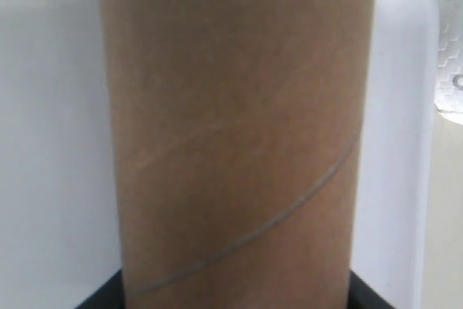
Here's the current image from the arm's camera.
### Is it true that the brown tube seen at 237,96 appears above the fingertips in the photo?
Yes.

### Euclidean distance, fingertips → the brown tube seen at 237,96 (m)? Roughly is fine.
0.07 m.

